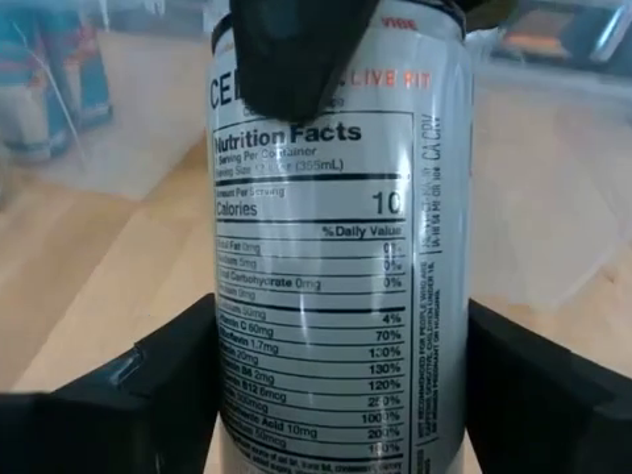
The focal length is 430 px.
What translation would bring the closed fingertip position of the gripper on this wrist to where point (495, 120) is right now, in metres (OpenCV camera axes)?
(0.079, -0.072, 0.087)

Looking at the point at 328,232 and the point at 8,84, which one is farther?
the point at 8,84

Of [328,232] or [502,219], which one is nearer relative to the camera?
[328,232]

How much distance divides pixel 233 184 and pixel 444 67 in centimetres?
3.9

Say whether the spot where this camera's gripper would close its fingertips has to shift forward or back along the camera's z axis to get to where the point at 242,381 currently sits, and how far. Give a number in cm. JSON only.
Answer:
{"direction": "back", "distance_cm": 3.3}

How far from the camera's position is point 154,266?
10.85 inches

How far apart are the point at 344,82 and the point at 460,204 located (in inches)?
1.12

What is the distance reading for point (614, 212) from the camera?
0.223m

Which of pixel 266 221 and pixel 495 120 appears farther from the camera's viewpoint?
pixel 495 120

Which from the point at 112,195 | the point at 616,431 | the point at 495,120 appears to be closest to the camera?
the point at 616,431

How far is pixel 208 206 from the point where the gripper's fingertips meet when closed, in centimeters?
23.9

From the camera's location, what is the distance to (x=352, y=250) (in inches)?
2.66

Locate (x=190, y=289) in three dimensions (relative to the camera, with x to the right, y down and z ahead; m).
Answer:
(-0.080, 0.033, 0.265)

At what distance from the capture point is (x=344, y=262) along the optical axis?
0.222ft

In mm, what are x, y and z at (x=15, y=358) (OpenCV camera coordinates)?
(-163, 66, 215)

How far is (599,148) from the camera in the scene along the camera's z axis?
0.197 meters

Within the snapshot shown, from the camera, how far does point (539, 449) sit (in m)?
0.066

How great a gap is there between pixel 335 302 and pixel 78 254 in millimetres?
264

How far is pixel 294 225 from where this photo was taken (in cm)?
6.8

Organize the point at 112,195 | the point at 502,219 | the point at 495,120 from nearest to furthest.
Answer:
the point at 495,120
the point at 502,219
the point at 112,195

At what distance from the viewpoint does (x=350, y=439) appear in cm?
6.9

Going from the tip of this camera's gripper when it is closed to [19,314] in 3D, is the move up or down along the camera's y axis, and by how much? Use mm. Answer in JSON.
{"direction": "down", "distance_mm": 25}

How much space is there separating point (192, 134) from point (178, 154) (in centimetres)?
3.2

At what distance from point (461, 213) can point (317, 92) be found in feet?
0.108

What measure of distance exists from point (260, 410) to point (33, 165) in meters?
0.348

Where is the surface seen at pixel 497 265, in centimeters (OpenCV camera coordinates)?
(11.0, 1.8, 27.1)

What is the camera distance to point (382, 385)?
0.070 meters
